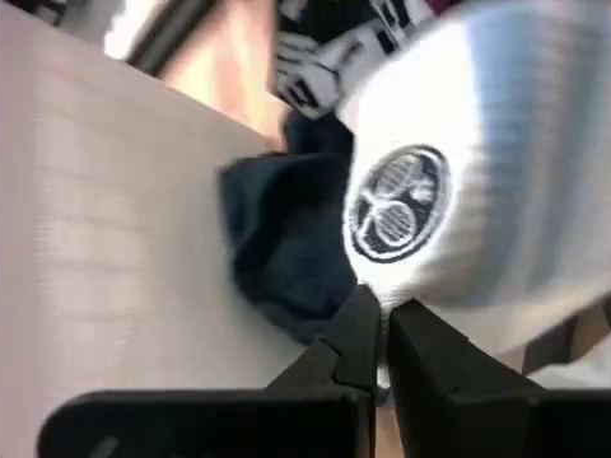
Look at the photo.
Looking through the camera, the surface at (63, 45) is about twenty-seven centimetres away.
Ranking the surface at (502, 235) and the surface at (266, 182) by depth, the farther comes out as the surface at (266, 182).
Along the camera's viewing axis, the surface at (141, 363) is twenty-one centimetres out.
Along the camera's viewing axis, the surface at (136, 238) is twenty-four centimetres out.
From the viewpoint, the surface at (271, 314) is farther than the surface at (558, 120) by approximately fifteen centimetres.
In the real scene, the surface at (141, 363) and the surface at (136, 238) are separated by seven centimetres, point to point.
